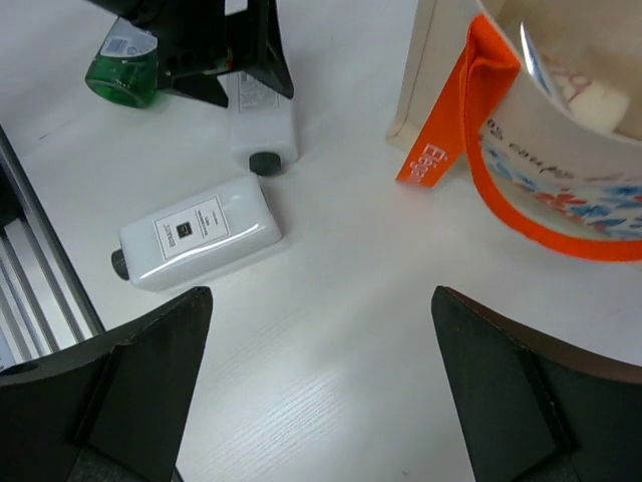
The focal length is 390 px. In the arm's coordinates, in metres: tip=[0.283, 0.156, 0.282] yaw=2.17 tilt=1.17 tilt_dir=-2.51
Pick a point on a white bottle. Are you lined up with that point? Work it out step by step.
White bottle: pixel (202, 233)
Going straight down, the gripper lands at: (347, 340)
Error right in the image ≈ -0.147 m
Error up in the image ≈ 0.109 m
Image right, in the arm's axes = (cos(yaw), sin(yaw)) = (cos(2.17), sin(2.17)) = (-0.564, 0.826)
Image up, in the arm's axes = (-sin(yaw), cos(yaw)) = (-0.826, -0.564)
Move = error right × image right + error up × image up = -0.147 × (-0.564, 0.826) + 0.109 × (-0.826, -0.564) = (-0.007, -0.183) m
Target = tip + move = (0.283, 0.156) + (-0.007, -0.183) = (0.276, -0.027) m
Length of the move = √((-0.007)² + (-0.183)²) = 0.183 m
Lined up (within 0.02 m)? 0.183 ≥ 0.02, so no
